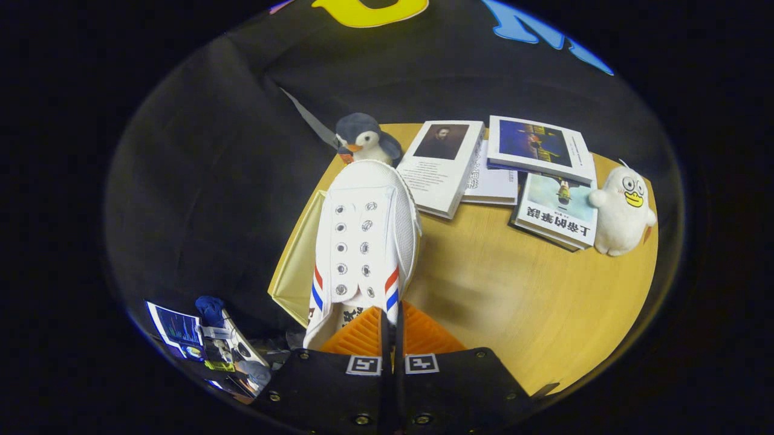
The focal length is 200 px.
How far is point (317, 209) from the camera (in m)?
0.380
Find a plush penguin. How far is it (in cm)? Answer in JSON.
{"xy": [364, 144], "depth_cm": 40.3}
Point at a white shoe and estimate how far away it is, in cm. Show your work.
Position in the image: (369, 231)
Endpoints: (315, 250), (414, 266)
Size in the image = √((414 - 315)² + (266 - 250)²) = 100 px
Real size ≈ 7.5 cm
Depth = focal length × real size / size in the image = 200 × 7.5 / 100 = 15.0 cm
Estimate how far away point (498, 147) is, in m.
0.340
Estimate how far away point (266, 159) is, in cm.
81.7
